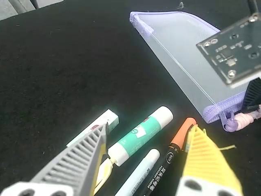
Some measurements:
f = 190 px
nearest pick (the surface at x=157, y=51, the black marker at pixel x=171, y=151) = black marker at pixel x=171, y=151
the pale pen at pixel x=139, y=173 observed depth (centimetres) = 17.8
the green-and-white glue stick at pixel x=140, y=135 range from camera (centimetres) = 19.7
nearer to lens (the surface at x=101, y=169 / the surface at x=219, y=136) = surface at x=101, y=169
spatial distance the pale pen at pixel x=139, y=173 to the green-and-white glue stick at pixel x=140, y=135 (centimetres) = 3.8
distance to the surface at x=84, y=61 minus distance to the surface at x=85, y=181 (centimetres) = 21.2
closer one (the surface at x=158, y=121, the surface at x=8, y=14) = surface at x=158, y=121
